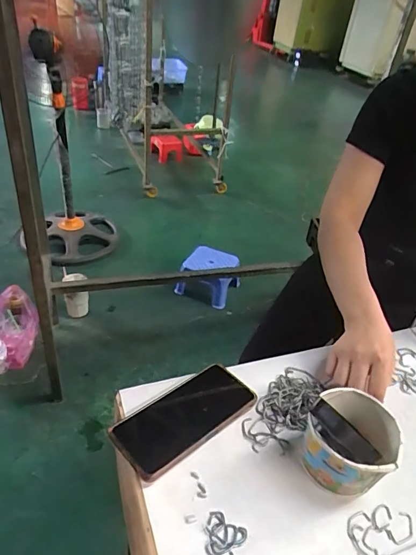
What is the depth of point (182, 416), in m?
0.482
